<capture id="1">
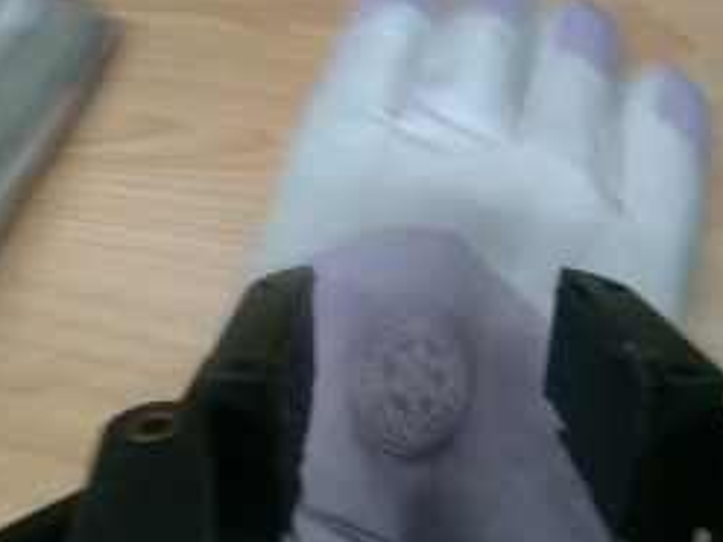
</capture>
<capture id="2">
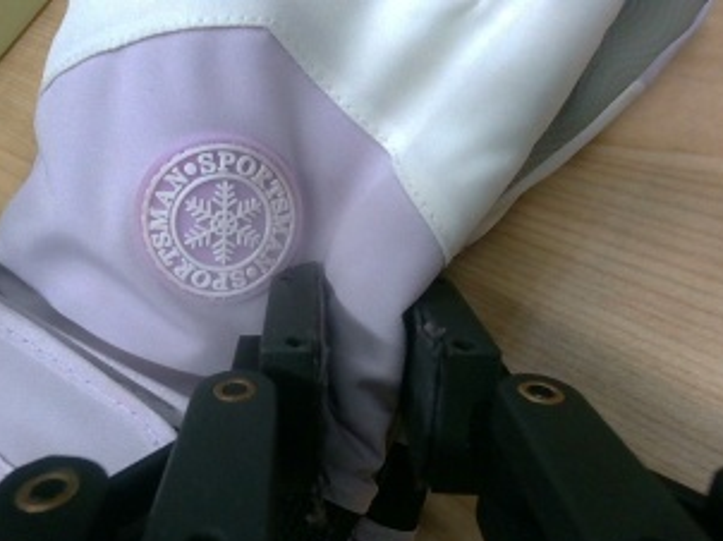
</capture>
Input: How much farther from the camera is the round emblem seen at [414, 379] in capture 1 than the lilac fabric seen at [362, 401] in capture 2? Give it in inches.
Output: 0.9 inches.
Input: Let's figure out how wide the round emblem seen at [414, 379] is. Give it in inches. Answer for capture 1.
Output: ~0.8 inches.
